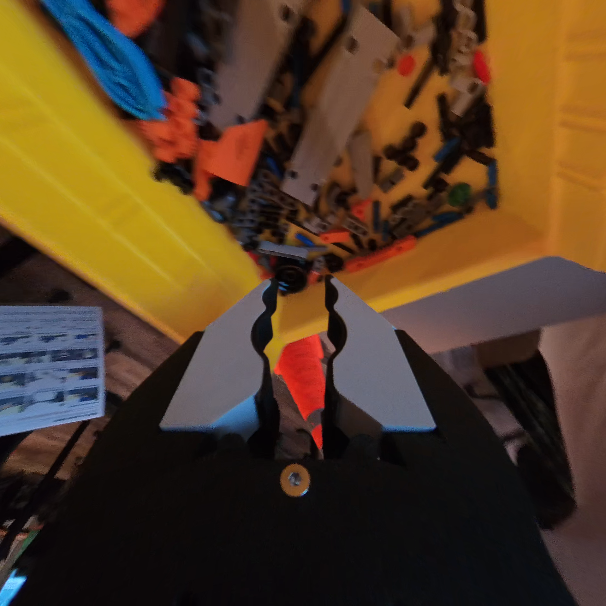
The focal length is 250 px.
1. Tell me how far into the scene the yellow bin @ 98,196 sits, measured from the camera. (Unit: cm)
Somewhere near 12.5 cm.
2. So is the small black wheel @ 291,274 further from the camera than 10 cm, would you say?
yes
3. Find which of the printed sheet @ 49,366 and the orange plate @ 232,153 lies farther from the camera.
The printed sheet is the more distant one.
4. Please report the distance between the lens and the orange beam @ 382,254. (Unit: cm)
Roughly 20.0 cm from the viewpoint.
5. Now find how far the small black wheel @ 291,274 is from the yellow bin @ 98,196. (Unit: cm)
Best guess: 13.7 cm.
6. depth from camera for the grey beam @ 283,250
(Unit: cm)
It's 20.8 cm away.
